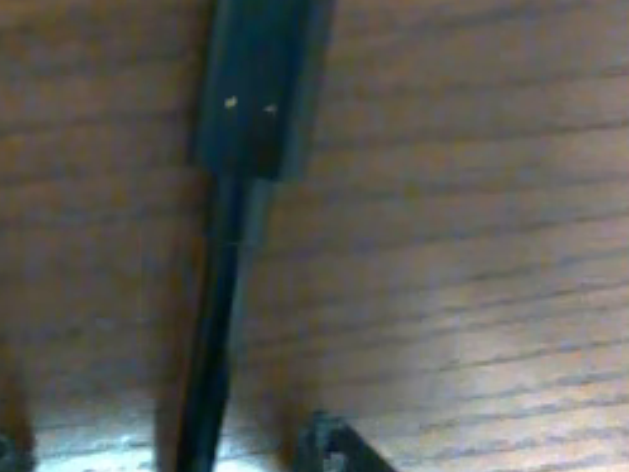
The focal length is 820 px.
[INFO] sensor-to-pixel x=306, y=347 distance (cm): 10
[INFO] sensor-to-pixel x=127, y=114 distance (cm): 9
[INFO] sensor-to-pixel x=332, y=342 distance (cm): 10
